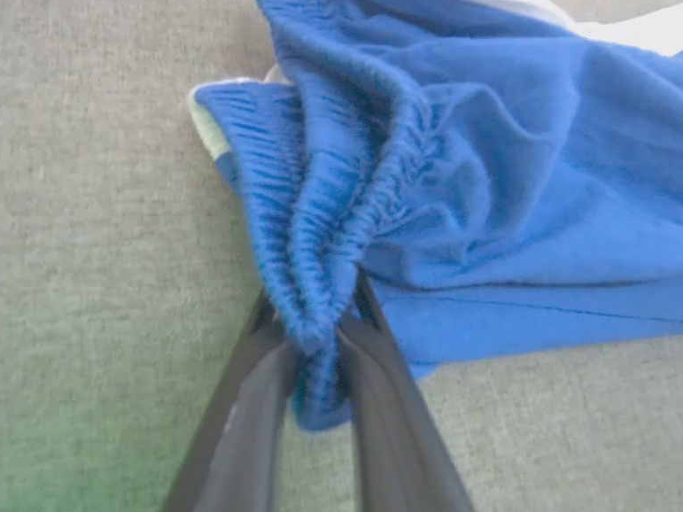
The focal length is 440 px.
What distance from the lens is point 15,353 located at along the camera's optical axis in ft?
0.28

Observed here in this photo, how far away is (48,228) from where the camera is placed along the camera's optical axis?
94 mm

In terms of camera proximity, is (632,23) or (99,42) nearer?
(99,42)

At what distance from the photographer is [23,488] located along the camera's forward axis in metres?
0.08

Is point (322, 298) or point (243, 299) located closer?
point (322, 298)

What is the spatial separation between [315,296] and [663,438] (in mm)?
128

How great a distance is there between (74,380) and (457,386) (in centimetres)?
9.3

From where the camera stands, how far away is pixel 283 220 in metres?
0.09

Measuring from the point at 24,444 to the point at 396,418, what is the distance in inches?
2.93

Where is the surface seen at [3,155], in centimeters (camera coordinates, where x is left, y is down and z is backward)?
(8.2, -2.4, -9.5)

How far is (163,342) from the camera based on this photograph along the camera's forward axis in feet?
0.31

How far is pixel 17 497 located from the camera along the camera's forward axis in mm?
78

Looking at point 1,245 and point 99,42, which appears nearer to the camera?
point 1,245

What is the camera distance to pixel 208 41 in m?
0.13

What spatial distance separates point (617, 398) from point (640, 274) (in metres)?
0.04

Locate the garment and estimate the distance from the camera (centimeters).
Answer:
[319,321], 8.2 centimeters

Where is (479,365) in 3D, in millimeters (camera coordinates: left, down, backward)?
(-38, 30, -125)

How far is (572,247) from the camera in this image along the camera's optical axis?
0.14 meters
